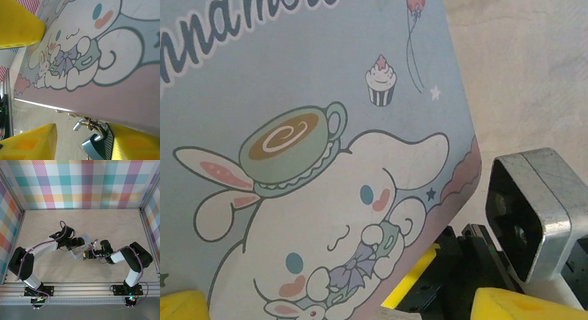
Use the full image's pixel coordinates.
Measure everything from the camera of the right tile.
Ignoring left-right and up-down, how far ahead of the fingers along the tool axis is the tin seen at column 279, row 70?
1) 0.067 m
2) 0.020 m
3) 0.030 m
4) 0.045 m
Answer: 4
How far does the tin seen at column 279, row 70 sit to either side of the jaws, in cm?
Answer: 1.8 cm left
